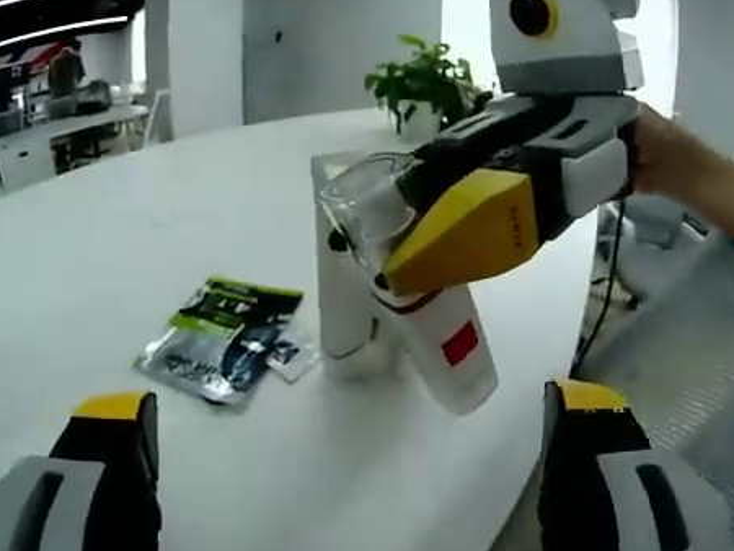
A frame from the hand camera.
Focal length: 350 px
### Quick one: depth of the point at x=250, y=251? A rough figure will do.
~44 cm.

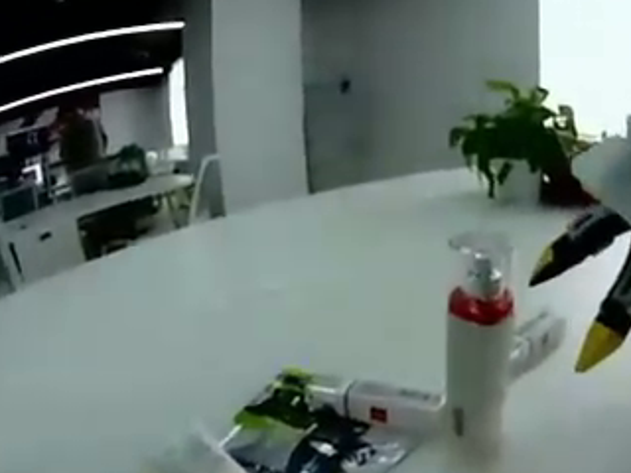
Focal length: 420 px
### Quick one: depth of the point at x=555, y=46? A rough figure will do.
~213 cm.

